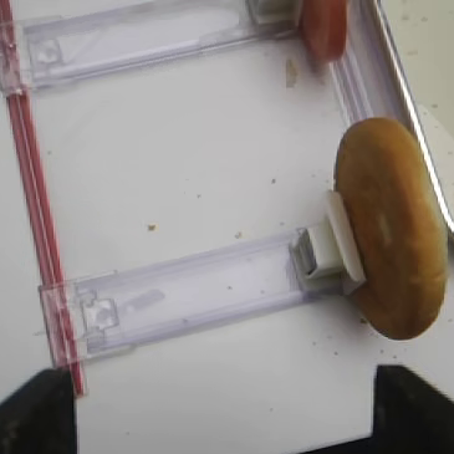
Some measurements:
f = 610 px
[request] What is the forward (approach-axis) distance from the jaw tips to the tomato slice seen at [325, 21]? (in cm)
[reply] approx. 19cm
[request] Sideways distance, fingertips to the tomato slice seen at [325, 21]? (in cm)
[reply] right 5cm
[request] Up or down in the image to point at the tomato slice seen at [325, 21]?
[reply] up
